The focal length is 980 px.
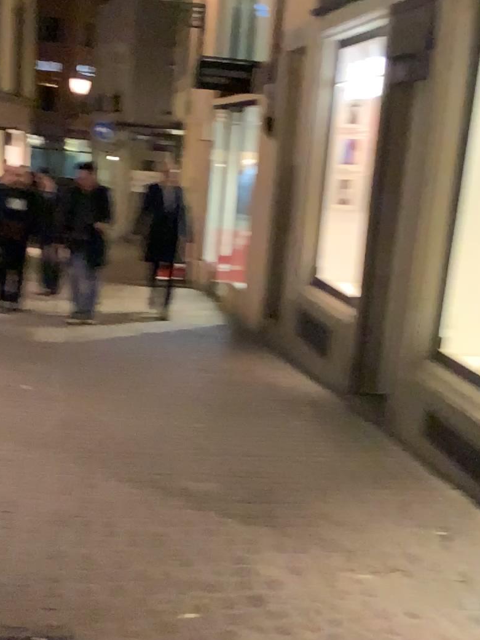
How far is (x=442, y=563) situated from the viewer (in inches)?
142

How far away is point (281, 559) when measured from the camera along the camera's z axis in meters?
3.62

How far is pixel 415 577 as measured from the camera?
11.3ft

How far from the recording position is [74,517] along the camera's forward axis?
3952 millimetres

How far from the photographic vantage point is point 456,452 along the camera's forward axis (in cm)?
460
